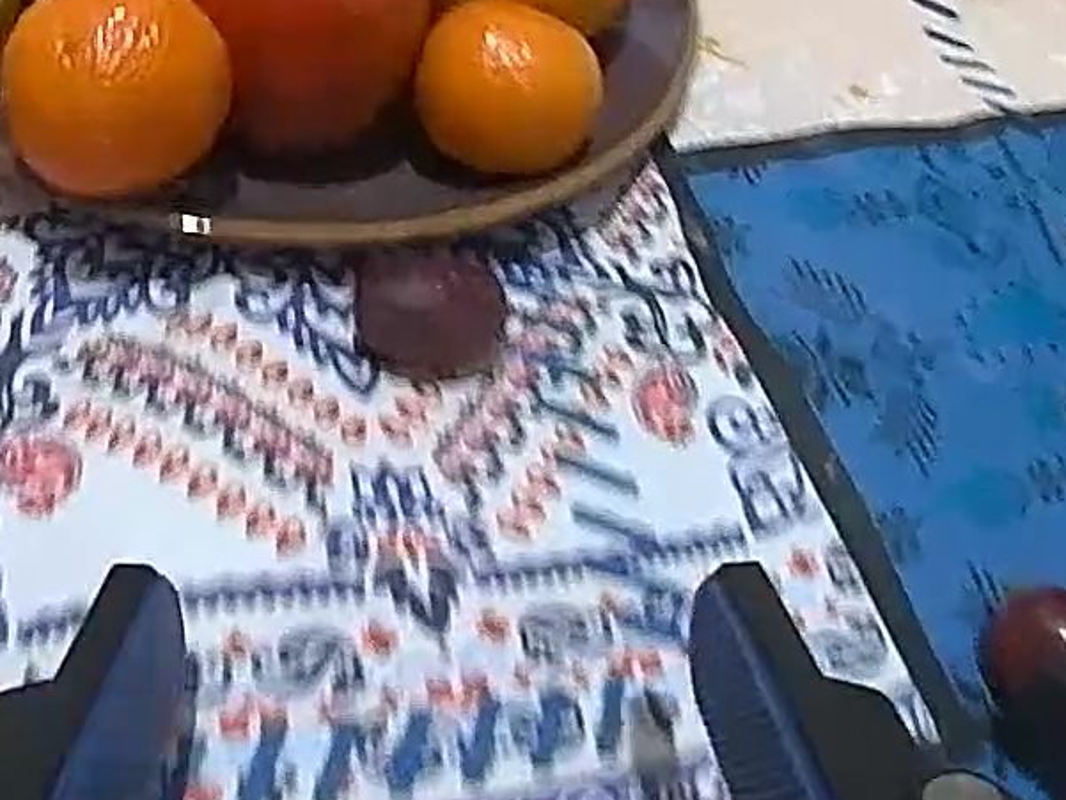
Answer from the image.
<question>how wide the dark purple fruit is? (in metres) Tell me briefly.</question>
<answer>Roughly 0.026 m.</answer>
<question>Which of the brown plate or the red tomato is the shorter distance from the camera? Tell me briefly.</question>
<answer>Should be the red tomato.</answer>
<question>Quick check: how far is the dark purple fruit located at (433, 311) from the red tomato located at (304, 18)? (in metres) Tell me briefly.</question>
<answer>~0.054 m</answer>
